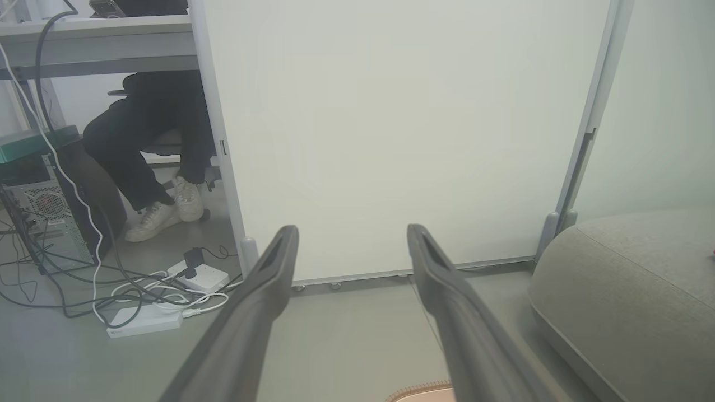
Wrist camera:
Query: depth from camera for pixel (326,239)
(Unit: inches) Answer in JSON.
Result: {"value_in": 31.3}
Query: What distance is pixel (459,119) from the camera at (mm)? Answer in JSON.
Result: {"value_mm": 719}
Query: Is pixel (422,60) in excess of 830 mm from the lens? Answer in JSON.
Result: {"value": false}
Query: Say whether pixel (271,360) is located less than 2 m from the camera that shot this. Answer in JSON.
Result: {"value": true}
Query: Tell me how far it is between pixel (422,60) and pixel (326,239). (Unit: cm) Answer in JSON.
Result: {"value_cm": 52.6}
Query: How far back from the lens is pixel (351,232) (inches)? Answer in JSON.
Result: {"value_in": 31.4}
